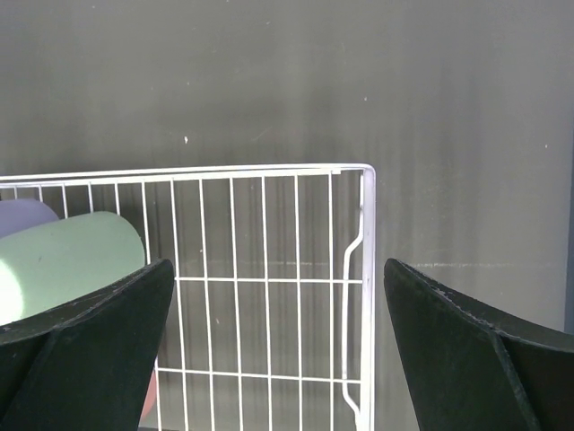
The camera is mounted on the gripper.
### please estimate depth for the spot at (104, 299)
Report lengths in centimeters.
9.7 cm or so.

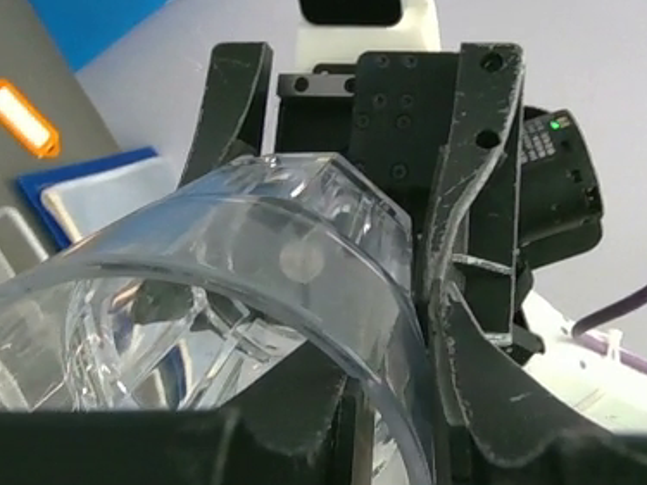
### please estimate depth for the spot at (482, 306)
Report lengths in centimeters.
21.0 cm or so.

